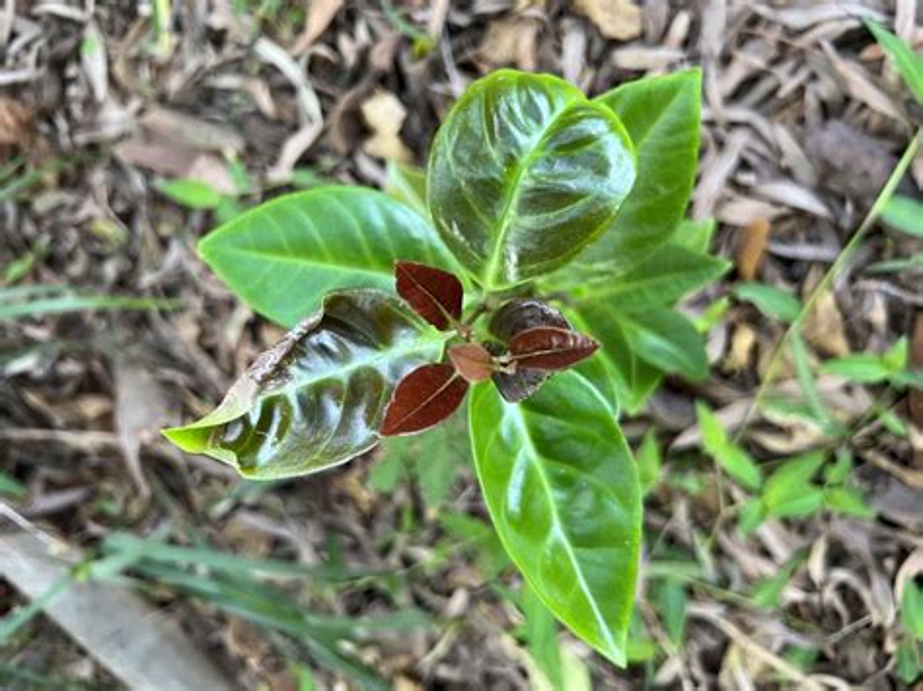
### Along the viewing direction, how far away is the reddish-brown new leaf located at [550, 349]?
I'd estimate 48.3 centimeters.

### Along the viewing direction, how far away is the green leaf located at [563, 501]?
I'd estimate 52.4 centimeters.

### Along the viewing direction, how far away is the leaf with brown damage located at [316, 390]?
I'd estimate 48.8 centimeters.

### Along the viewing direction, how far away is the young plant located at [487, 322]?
I'd estimate 54.2 centimeters.

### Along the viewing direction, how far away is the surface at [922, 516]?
I'd estimate 71.3 centimeters.

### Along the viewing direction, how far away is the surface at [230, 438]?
I'd estimate 47.4 centimeters.

